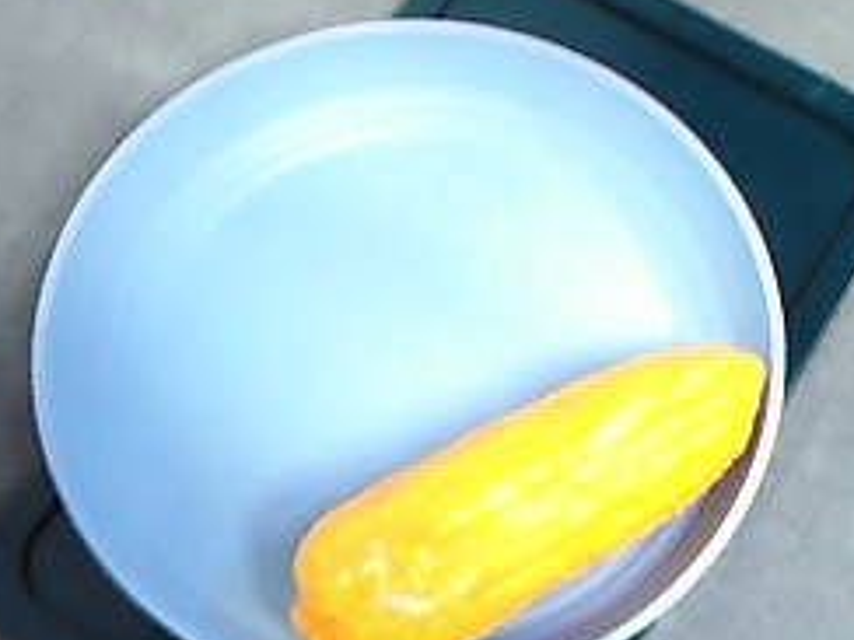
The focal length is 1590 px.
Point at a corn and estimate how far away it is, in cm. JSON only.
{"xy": [533, 515], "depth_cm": 40.4}
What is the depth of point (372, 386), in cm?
45.8
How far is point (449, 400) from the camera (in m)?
0.458
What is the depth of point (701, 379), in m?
0.423
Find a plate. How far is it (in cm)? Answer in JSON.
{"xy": [355, 260], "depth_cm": 47.4}
